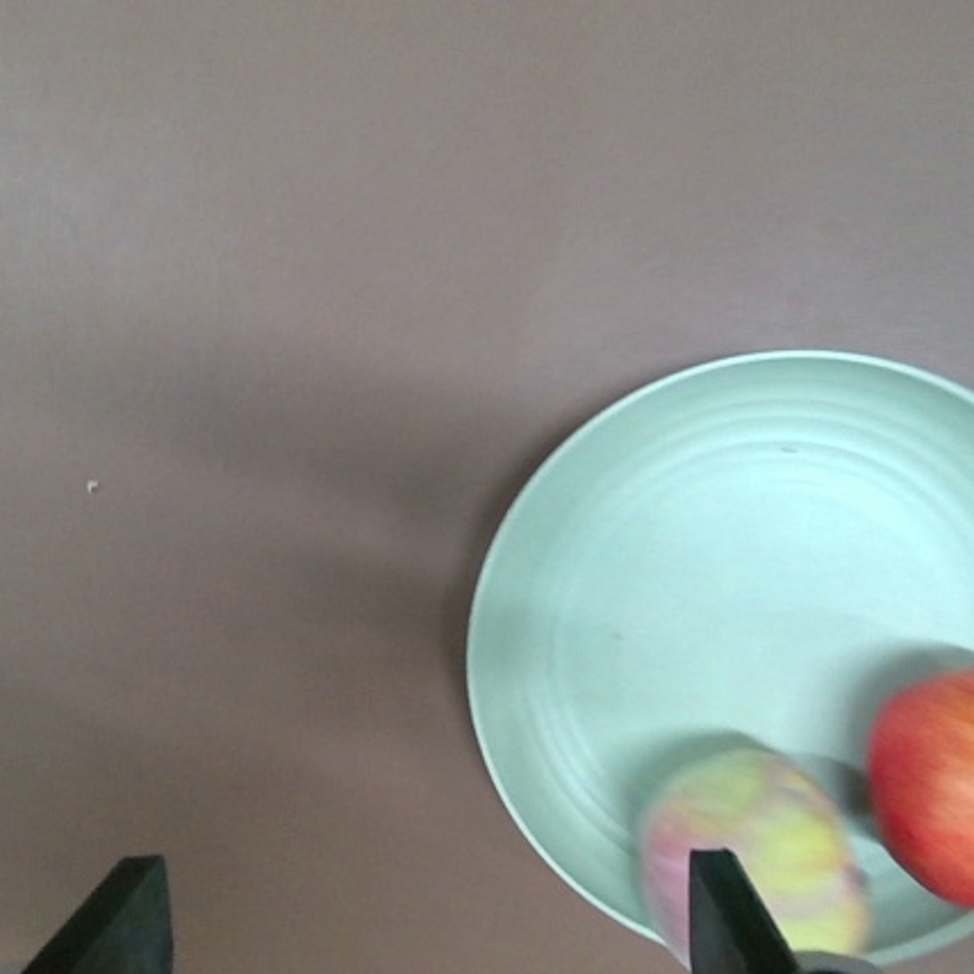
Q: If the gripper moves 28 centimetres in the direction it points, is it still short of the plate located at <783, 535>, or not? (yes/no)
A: No.
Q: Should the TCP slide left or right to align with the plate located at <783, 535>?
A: Right.
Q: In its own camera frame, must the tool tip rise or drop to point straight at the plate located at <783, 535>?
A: Up.
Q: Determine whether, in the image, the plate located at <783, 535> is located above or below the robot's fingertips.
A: Above.
